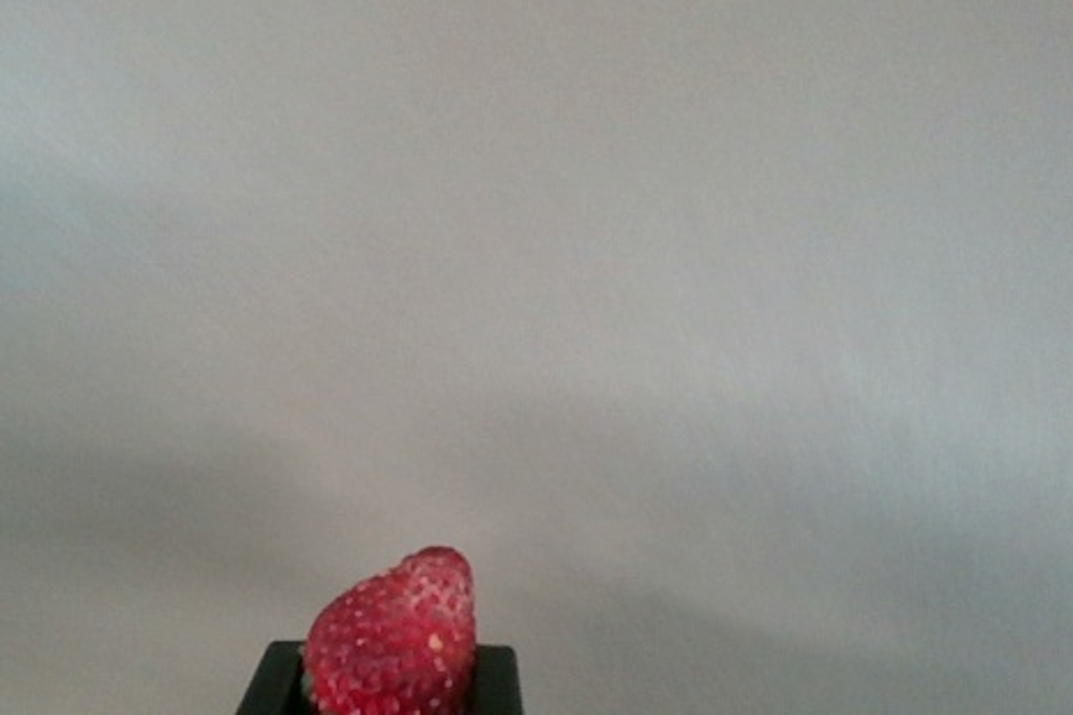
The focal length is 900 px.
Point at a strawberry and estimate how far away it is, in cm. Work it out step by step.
Pixel: (391, 660)
Edges: (303, 658), (474, 658)
Span in pixels = 474 − 303 = 171 px
Physical span ≈ 2.8 cm
Distance from the camera = focal length × physical span / span in pixels = 900 × 2.8 / 171 = 14.7 cm
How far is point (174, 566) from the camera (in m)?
0.250
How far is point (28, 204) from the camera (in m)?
0.239
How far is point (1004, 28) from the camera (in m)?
0.243
